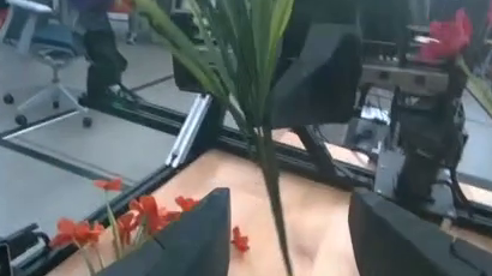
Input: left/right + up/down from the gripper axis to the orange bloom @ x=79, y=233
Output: 19.3 cm to the left; 17.0 cm down
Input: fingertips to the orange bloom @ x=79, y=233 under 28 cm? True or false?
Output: False
